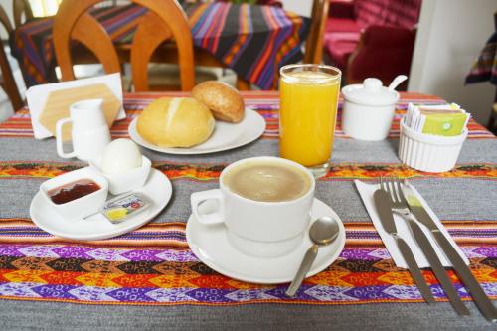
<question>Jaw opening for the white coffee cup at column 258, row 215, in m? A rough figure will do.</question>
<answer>I'd estimate 0.09 m.</answer>
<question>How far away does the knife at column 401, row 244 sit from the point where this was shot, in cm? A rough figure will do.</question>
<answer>I'd estimate 50 cm.</answer>
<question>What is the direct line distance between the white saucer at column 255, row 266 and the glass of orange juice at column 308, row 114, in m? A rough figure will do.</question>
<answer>That's roughly 0.23 m.</answer>
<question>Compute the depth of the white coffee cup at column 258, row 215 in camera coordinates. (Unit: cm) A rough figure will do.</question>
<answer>Estimated at 44 cm.</answer>
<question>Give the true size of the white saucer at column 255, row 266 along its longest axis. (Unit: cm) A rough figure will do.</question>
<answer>Around 13 cm long.</answer>
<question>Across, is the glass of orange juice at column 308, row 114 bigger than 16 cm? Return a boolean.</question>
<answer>False</answer>
